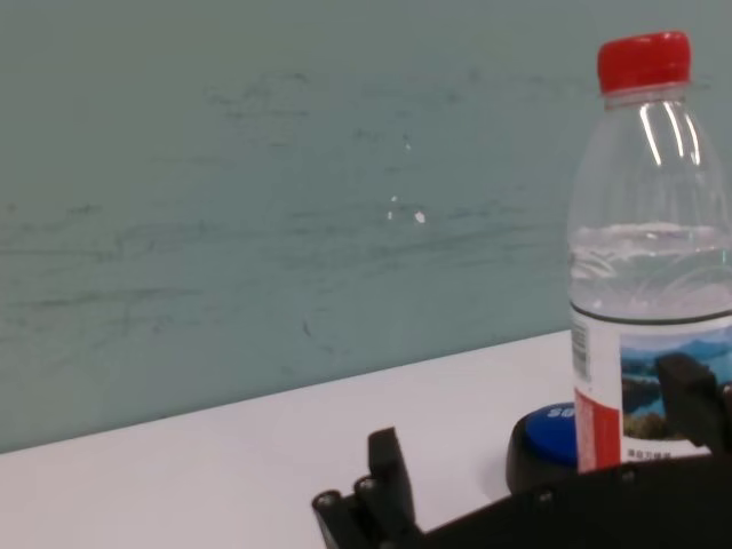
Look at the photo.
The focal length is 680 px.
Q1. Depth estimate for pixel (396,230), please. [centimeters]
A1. It's roughly 55.9 cm from the lens.

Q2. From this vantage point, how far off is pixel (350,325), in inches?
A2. 22.1 in.

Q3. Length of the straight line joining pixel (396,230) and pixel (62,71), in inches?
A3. I'd say 10.4 in.

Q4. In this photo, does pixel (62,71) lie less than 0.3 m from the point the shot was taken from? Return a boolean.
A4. false

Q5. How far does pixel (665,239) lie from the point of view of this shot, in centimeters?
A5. It's roughly 24.7 cm from the lens.

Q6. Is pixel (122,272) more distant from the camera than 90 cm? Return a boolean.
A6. false

